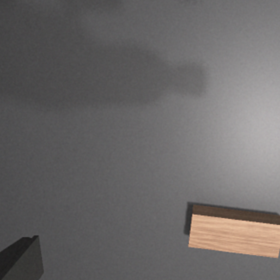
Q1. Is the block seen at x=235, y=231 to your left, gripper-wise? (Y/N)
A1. N.

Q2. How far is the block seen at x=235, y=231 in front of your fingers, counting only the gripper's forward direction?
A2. About 0.200 m, forward only.

